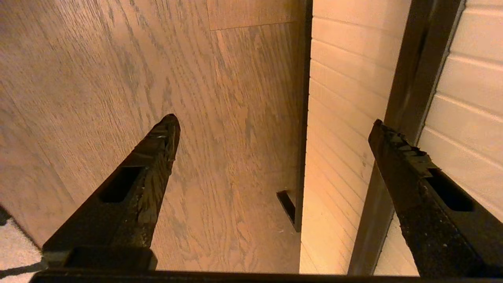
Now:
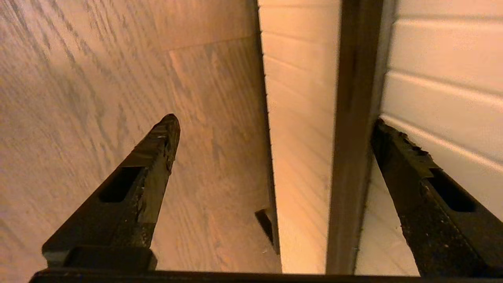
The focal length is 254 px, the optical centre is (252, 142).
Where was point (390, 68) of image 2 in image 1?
[452, 52]
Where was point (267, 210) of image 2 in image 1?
[289, 191]
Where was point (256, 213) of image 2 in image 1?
[278, 193]
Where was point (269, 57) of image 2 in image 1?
[318, 42]
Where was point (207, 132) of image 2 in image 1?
[242, 111]
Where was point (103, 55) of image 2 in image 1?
[158, 30]
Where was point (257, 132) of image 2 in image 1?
[288, 115]
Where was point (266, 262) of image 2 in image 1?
[281, 242]
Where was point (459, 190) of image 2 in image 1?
on the gripper
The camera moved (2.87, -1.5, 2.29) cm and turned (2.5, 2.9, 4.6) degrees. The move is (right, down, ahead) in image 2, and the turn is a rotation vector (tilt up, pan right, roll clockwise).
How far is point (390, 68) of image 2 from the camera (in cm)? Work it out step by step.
Match in image 1: (452, 52)
Lens distortion: small
Corrected for the turn = (452, 52) rotated by (-2.5, -2.9, -4.6) degrees = (422, 53)
Parallax in x = 422 - 390 = 32 px
Pixels from centre = 422 - 252 = 170 px
Depth = (focal length * move right - pixels from centre * move ahead) / parallax = (254 * 2.87 - 170 * 2.29) / 32 = (728.98 - 389.3) / 32 = 339.68 / 32 = 10.6 cm
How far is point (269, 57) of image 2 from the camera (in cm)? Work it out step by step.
Match in image 1: (318, 42)
Lens distortion: small
Corrected for the turn = (318, 42) rotated by (-2.5, -2.9, -4.6) degrees = (296, 51)
Parallax in x = 296 - 269 = 27 px
Pixels from centre = 296 - 252 = 44 px
Depth = (focal length * move right - pixels from centre * move ahead) / parallax = (254 * 2.87 - 44 * 2.29) / 27 = (728.98 - 100.76) / 27 = 628.22 / 27 = 23.3 cm
